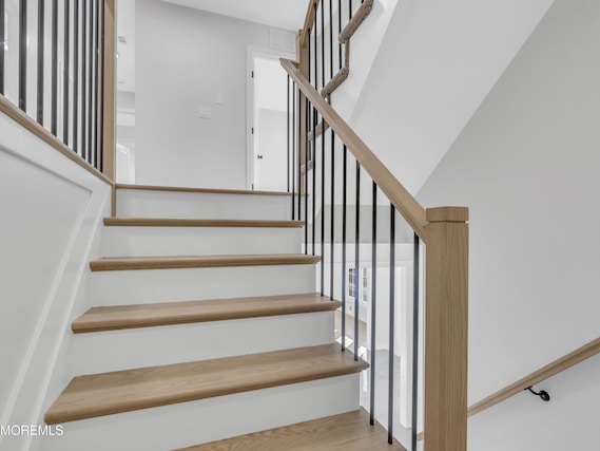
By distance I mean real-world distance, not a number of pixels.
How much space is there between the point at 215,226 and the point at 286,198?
59 cm

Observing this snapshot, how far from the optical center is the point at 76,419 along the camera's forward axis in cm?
100

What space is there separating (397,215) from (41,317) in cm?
275

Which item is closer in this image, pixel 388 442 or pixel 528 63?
pixel 388 442

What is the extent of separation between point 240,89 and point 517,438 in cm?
385

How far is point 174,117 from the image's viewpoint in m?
3.60

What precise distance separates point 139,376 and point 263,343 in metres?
0.47

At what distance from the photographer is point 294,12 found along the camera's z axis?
3.80 m

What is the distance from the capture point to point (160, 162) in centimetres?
356

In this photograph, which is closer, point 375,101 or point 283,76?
point 375,101

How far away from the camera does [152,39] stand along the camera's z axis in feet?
11.6

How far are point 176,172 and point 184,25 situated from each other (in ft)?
5.12

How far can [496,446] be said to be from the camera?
2.30m

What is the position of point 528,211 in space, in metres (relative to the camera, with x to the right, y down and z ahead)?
(1.41, -0.09, 2.17)

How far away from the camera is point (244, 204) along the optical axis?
6.97 feet

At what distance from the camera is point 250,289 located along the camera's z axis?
5.40ft

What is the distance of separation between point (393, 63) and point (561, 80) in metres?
0.85

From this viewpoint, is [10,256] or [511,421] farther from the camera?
[511,421]

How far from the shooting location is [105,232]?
1632mm

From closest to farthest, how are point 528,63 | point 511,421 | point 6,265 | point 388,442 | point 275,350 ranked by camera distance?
point 6,265 < point 388,442 < point 275,350 < point 528,63 < point 511,421

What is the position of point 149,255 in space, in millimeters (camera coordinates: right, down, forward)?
(-742, 145, 1691)

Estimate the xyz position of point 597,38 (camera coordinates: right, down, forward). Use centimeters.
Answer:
(132, -83, 156)

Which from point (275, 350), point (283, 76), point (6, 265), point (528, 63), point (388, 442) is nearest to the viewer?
point (6, 265)
